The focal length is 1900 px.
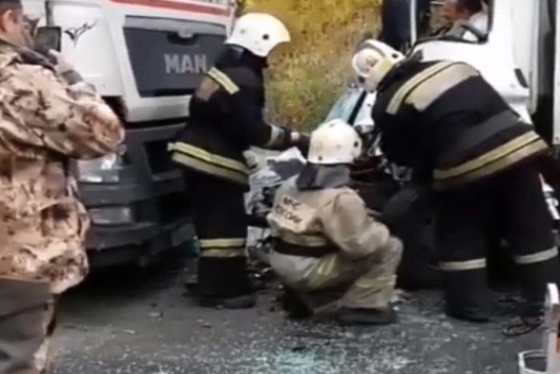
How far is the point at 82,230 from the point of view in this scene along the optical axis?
20.2 ft

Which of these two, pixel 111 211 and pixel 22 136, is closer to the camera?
pixel 22 136

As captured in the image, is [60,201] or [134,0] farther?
[134,0]

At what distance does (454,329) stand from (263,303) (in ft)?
4.59

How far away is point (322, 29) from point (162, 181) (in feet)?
37.3

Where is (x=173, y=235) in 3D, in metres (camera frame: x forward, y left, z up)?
(10.64, 0.60, -0.27)

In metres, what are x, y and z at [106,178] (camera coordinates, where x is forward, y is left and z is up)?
(9.56, 0.88, 0.04)

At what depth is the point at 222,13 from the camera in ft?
40.5

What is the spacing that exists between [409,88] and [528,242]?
3.14ft

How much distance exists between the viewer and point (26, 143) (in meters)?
5.83

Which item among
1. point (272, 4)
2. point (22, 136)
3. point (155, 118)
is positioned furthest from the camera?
point (272, 4)

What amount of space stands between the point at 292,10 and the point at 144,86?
11.1m

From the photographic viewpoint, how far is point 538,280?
939 centimetres

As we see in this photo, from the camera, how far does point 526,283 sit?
9483 mm

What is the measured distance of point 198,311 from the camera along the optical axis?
32.8 feet

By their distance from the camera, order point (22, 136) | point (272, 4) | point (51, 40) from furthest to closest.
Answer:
point (272, 4)
point (51, 40)
point (22, 136)

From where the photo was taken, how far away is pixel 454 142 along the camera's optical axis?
9.27 m

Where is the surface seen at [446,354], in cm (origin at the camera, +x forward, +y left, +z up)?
(855, -75, -75)

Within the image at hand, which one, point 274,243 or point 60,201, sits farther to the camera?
point 274,243

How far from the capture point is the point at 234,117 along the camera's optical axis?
1002cm

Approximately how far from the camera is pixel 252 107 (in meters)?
10.1

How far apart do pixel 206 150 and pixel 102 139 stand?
13.7 feet

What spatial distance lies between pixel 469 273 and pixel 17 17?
3725 mm
